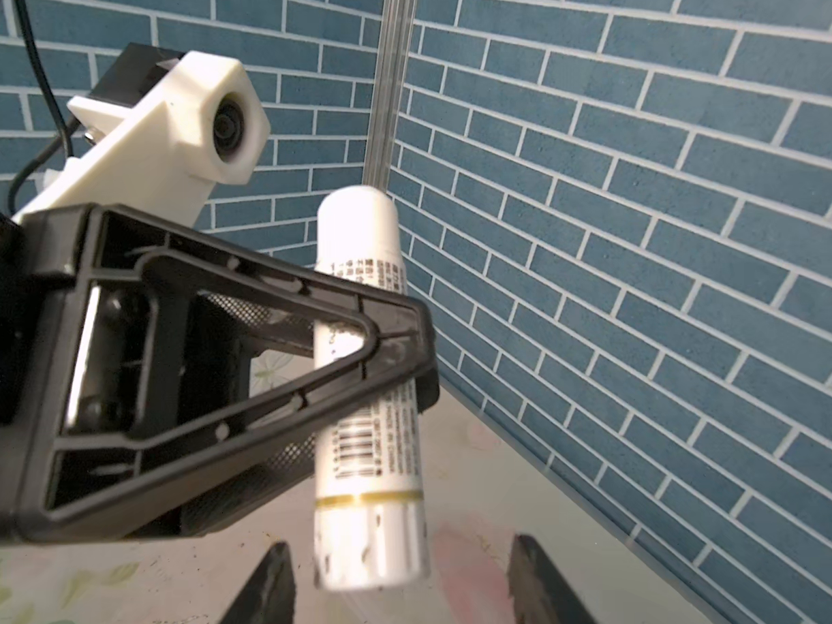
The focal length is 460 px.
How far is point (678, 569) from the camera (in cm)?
54.0
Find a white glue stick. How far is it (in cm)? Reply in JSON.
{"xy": [373, 553], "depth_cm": 9.4}
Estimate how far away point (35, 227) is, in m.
0.10
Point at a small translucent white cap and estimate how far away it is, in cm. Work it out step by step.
Location: (359, 215)
Edge pixels: (317, 226), (397, 224)
Span in pixels = √((397 − 317)² + (226 − 224)²) = 80 px
Physical span ≈ 2.2 cm
Distance from the camera = focal length × physical span / span in pixels = 460 × 2.2 / 80 = 12.7 cm
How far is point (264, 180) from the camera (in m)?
0.68
